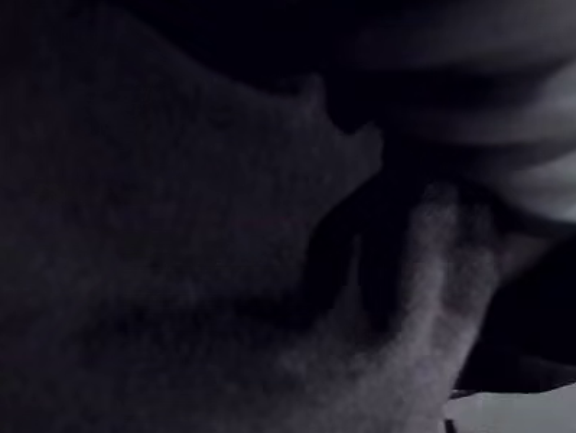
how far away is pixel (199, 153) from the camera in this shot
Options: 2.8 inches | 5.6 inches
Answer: 2.8 inches
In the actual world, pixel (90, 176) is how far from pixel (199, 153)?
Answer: 0.7 inches
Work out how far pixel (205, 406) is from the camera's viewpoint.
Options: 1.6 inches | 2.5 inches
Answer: 2.5 inches
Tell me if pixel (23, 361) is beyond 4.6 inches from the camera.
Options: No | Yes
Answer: No
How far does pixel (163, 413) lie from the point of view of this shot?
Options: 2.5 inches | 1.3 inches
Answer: 2.5 inches
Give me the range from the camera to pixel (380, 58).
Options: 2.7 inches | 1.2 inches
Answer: 2.7 inches
